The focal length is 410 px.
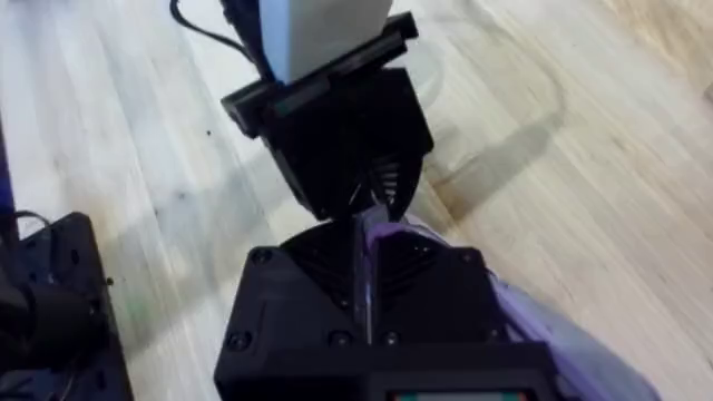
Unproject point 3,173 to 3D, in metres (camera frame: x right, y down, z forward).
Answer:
(-0.369, -0.022, 0.420)

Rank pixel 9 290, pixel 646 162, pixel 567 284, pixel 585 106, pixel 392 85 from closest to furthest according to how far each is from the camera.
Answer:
pixel 392 85
pixel 9 290
pixel 567 284
pixel 646 162
pixel 585 106

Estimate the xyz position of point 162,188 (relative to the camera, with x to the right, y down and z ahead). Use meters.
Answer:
(-0.188, -0.005, 0.385)

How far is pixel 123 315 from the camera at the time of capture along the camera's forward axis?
346 millimetres

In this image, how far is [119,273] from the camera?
0.361 meters

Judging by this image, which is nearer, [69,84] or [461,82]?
[461,82]

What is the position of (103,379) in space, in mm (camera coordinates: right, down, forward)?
(-203, 145, 319)

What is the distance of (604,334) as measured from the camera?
0.282 meters

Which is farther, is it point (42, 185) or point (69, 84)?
point (69, 84)

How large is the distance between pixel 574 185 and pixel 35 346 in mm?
409

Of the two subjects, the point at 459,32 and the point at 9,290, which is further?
the point at 459,32

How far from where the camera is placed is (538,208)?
1.054 feet

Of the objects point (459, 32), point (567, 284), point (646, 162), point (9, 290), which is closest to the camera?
point (9, 290)

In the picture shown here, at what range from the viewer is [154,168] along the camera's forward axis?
1.294 ft

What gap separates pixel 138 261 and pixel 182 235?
0.044 metres

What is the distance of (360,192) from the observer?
23.3 centimetres

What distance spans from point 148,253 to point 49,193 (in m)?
0.138

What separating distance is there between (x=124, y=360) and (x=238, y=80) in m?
0.275

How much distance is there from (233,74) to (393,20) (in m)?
0.257

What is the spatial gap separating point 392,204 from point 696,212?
235 millimetres

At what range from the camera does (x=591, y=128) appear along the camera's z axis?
338 mm

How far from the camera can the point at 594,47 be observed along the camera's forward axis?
0.365m

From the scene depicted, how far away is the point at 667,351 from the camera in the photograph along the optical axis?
0.273 m
